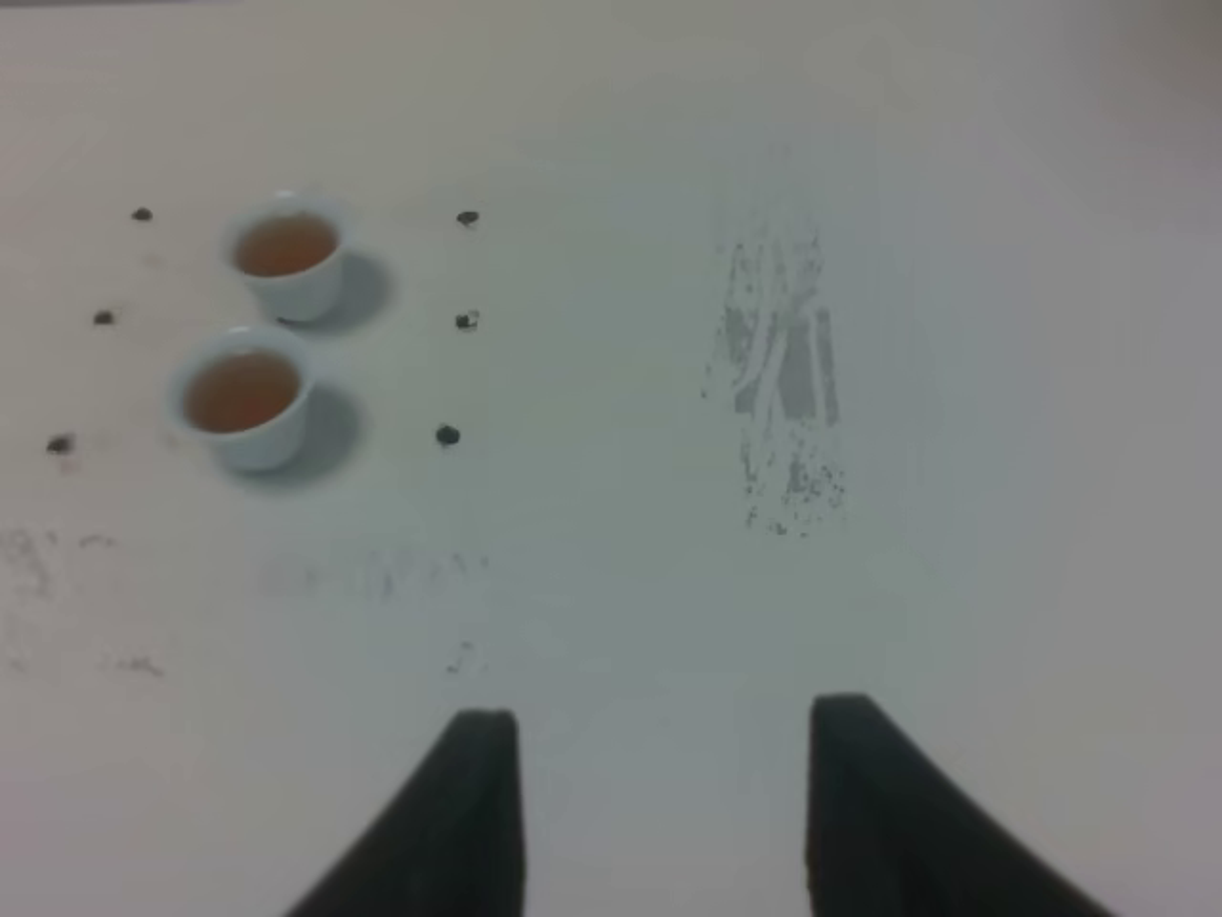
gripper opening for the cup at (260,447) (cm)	5.3
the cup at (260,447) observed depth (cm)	45.1
